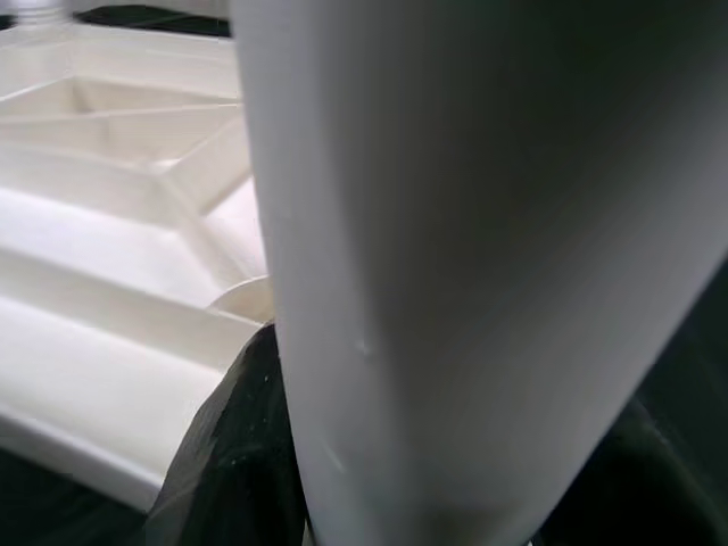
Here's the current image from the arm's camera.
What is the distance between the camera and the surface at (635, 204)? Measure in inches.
Depth: 2.1 in.
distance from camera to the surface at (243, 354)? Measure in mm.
Estimated at 74 mm.
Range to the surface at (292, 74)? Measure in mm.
I'd estimate 50 mm.
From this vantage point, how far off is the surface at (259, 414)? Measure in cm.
Maybe 6.1 cm.
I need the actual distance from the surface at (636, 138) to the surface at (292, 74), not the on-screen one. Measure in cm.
I get 3.7 cm.
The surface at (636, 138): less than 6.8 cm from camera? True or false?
True
